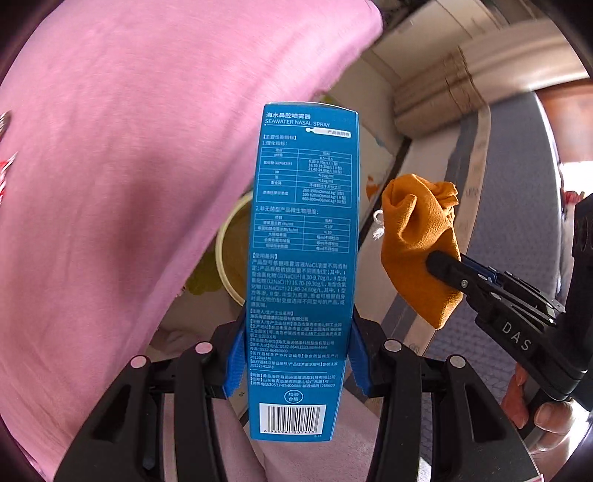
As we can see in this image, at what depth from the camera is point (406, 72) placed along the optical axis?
2.391 feet

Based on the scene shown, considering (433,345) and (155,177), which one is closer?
(155,177)

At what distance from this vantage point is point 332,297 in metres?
0.096

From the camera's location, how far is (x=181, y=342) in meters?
0.592

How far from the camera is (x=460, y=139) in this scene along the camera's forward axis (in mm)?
520

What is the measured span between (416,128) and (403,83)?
0.252 metres

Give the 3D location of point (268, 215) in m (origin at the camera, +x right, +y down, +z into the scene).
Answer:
(-0.012, -0.014, 0.097)

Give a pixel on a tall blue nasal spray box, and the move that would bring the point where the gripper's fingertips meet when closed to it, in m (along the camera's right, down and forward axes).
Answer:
(302,260), offset (0.003, -0.030, -0.034)

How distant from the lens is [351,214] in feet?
0.317

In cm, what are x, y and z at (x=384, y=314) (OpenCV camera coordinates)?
(19.7, 14.8, 47.1)

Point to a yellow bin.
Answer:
(232, 256)

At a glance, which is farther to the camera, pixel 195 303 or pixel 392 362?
pixel 195 303

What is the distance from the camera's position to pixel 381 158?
0.853 m

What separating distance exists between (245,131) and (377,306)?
51.5cm

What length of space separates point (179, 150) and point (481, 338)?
47.8 centimetres

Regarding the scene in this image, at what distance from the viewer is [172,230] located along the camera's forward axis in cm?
20.5

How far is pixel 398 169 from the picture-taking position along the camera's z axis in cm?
82.9

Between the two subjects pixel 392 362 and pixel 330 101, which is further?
pixel 330 101

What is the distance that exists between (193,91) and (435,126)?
2.834ft
